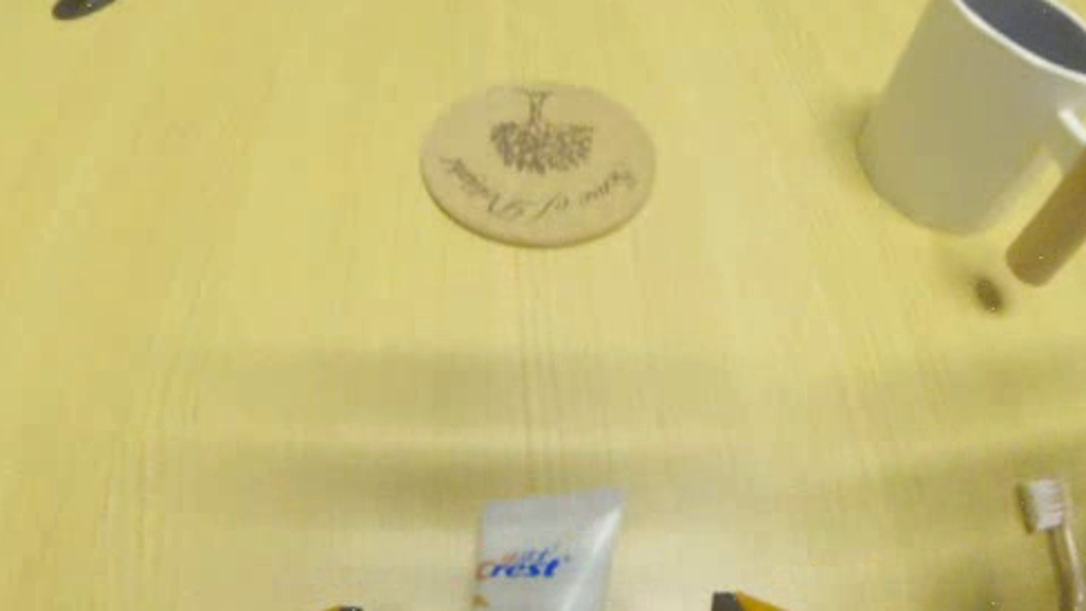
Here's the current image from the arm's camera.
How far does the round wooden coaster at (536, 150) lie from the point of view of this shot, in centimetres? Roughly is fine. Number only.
29
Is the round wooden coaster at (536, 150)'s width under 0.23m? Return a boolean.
true
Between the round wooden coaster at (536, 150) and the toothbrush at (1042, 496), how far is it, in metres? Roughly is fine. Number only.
0.26
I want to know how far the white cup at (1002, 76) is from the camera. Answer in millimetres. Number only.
215
